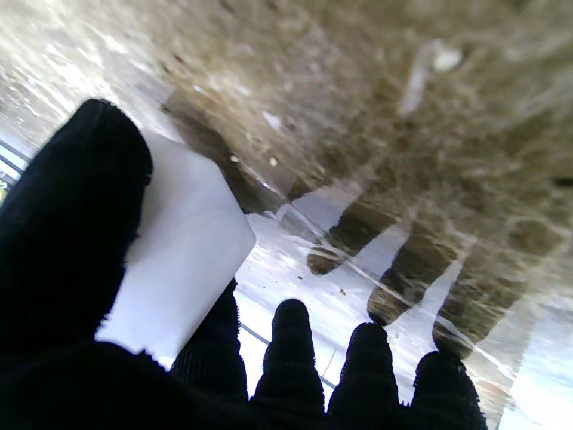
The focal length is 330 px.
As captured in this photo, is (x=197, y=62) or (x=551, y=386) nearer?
(x=197, y=62)

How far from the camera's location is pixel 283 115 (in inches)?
2.63

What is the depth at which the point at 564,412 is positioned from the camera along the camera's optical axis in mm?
138

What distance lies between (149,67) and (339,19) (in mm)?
53

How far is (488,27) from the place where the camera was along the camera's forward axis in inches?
1.44

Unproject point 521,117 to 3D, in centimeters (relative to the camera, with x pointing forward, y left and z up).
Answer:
(4.3, -3.0, 1.2)

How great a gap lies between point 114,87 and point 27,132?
207mm

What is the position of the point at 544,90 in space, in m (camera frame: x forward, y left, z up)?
(0.039, -0.030, 0.014)

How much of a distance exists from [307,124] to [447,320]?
92 mm

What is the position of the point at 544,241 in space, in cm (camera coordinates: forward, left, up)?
(5.9, -4.6, -0.5)

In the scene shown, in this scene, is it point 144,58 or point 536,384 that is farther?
point 536,384

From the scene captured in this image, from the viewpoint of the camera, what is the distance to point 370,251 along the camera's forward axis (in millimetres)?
101

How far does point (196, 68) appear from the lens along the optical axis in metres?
0.068

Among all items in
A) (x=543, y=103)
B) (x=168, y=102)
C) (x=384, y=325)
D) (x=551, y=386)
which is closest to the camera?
(x=543, y=103)

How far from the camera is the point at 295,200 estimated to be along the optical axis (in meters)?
0.098

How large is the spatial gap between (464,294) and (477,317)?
1.5cm

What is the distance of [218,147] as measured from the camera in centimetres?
9.5

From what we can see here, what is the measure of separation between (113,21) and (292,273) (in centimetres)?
13.6

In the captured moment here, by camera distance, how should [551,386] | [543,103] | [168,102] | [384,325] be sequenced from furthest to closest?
[384,325], [551,386], [168,102], [543,103]

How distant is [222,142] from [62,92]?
0.085 meters

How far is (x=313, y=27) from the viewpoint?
0.047 metres

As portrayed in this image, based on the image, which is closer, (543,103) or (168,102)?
(543,103)

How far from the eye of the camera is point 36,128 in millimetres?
212
